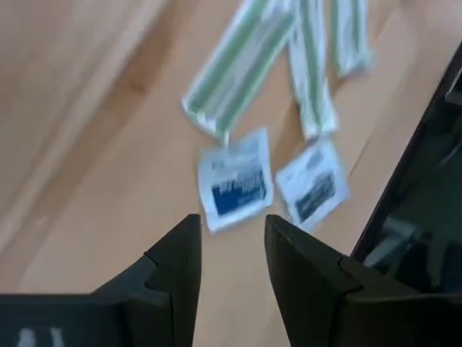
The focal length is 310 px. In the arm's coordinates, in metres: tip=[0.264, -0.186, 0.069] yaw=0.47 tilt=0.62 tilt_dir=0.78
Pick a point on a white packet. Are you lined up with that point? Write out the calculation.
White packet: at (236, 183)
Going straight down, the gripper lands at: (152, 193)
Offset right in the picture: about 0.055 m
Offset up in the picture: about 0.000 m
Picture right, in the arm's axes = (cos(yaw), sin(yaw)) = (cos(0.47), sin(0.47)) = (0.892, 0.453)
Picture up, in the arm's axes = (-sin(yaw), cos(yaw)) = (-0.453, 0.892)
Move = offset right * picture right + offset up * picture up = 0.055 * (0.892, 0.453) + 0.000 * (-0.453, 0.892) = (0.049, 0.025) m
Goal = tip + move = (0.264, -0.186) + (0.049, 0.025) = (0.313, -0.161) m
Length of the move = sqrt(0.049^2 + 0.025^2) = 0.055 m
Lined up (within 0.02 m)? 0.055 >= 0.02, so no
